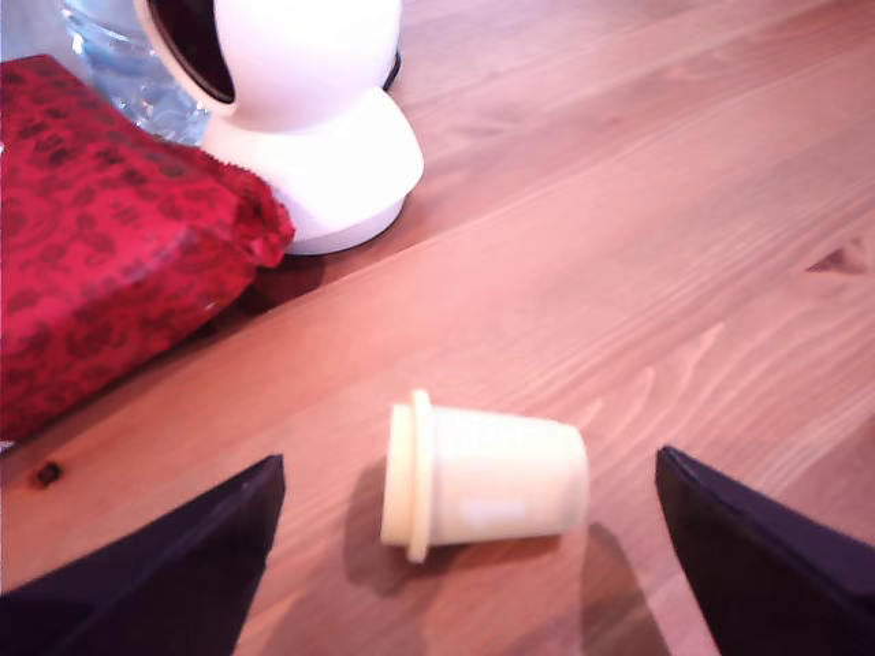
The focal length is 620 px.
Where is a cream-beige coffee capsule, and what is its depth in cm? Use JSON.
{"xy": [483, 477], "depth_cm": 12.8}
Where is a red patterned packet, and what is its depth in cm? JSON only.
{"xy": [110, 233], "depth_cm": 16.8}
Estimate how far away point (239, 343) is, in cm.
19.9
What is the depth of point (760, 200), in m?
0.23
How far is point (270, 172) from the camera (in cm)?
20.2
